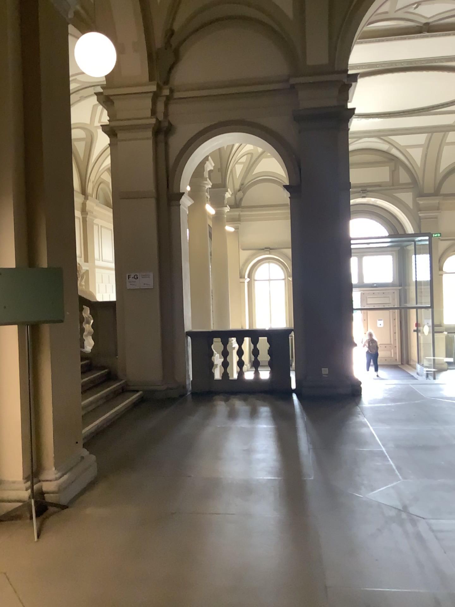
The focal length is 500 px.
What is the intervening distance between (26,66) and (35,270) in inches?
61.9

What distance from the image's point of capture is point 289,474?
13.9 feet

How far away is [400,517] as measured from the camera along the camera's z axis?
3.43 meters

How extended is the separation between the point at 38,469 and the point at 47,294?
134cm

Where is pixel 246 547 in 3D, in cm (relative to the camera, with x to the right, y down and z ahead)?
(12, 154, 309)

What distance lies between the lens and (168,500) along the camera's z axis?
381cm

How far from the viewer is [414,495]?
3756 millimetres

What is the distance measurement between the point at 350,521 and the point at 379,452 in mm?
1428

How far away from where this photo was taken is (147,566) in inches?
114

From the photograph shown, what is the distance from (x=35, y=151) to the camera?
3.88m

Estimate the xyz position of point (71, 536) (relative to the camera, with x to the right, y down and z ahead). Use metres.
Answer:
(-1.01, 1.56, 3.29)

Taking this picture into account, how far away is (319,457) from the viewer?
462 centimetres

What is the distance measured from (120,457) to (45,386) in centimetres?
136

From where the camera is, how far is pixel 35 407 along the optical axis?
3.76 meters

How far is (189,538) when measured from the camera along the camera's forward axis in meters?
3.22

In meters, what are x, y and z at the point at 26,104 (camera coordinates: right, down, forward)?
(-1.52, -1.46, 3.83)
